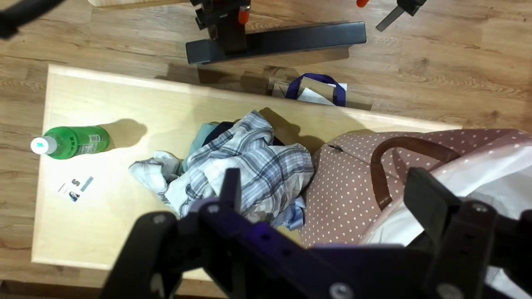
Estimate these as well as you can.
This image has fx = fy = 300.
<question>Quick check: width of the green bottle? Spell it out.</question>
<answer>six centimetres</answer>
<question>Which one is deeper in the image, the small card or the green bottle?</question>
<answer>the small card</answer>
